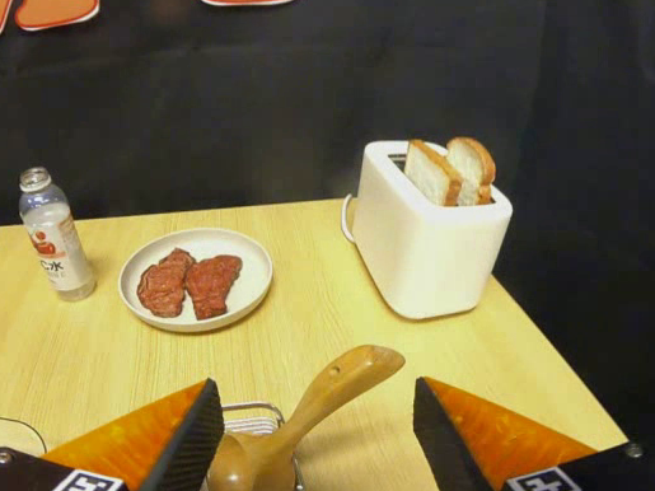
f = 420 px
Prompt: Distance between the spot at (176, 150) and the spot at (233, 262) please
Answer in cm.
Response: About 27.2 centimeters.

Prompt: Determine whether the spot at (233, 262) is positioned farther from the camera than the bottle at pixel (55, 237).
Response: yes

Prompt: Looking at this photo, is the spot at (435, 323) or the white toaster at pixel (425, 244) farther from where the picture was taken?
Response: It's the spot at (435, 323).

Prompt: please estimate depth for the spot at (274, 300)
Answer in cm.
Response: About 49.0 centimeters.

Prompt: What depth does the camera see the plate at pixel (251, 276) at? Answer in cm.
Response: Around 51.6 centimeters.

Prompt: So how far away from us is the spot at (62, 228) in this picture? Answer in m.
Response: Maybe 0.407 meters.

